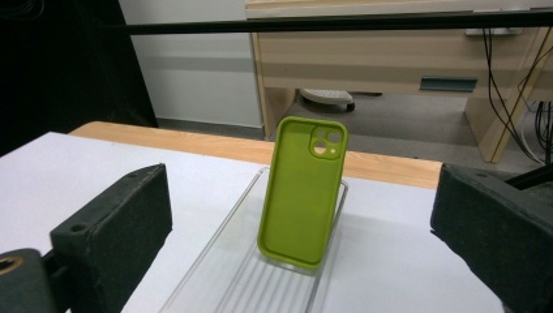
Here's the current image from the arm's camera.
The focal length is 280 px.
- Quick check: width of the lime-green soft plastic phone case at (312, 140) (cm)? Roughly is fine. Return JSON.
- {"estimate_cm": 7}
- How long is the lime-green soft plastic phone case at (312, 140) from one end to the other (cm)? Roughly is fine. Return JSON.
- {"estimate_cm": 15}
